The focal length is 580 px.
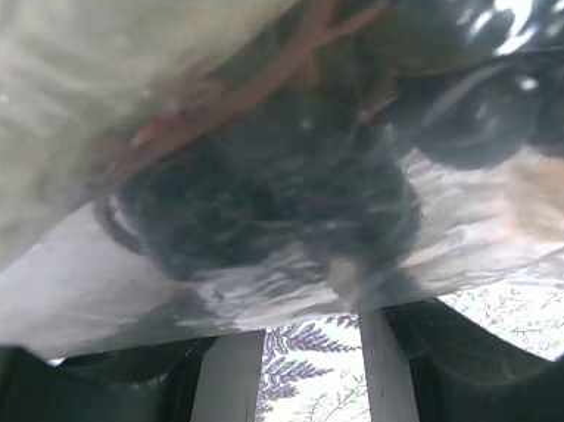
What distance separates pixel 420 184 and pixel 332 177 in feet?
0.04

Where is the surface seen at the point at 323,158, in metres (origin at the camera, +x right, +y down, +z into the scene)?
(0.005, -0.006, 0.067)

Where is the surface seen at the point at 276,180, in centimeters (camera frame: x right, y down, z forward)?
(-0.1, -0.4, 6.9)

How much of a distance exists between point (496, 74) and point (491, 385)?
3.7 cm

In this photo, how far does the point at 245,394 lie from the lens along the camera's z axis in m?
0.10

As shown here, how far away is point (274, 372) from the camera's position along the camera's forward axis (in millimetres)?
190

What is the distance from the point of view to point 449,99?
0.211ft

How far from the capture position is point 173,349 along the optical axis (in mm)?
80

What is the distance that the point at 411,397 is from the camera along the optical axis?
61 millimetres

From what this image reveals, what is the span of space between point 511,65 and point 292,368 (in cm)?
14.6

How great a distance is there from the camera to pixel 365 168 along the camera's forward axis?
68 mm

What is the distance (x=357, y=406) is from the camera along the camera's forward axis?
215 mm

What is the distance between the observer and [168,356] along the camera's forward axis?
2.92 inches

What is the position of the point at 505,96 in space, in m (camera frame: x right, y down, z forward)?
(0.026, -0.013, 0.065)

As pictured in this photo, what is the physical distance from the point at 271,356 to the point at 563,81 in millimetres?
139

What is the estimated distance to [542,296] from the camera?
0.638 ft

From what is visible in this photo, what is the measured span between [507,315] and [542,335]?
1.00 inches
